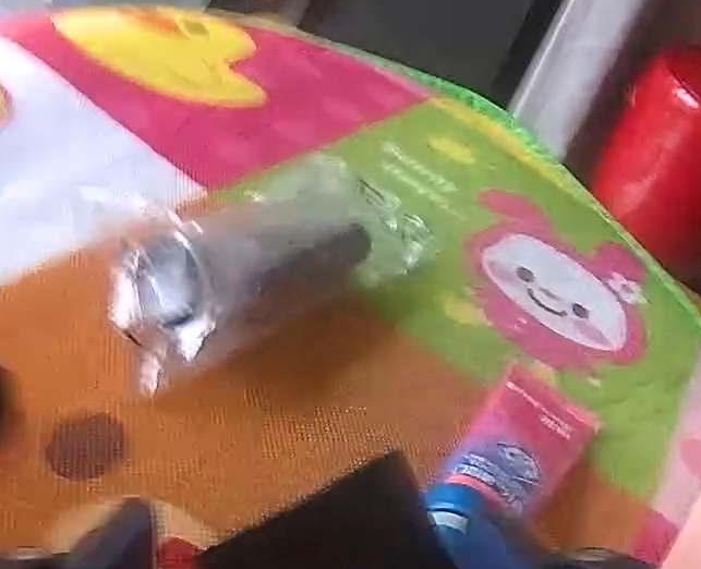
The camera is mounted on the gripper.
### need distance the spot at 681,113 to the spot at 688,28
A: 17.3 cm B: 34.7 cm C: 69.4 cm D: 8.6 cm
B: 34.7 cm

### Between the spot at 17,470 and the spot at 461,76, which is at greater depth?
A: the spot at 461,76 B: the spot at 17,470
A: the spot at 461,76

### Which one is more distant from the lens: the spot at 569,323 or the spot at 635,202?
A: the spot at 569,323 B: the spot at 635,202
B: the spot at 635,202

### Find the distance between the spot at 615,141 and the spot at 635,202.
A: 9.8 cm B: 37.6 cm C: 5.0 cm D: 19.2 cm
A: 9.8 cm

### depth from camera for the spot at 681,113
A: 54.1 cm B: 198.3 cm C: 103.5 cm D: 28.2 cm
C: 103.5 cm

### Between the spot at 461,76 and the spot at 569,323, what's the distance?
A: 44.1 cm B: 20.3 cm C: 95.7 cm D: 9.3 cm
C: 95.7 cm

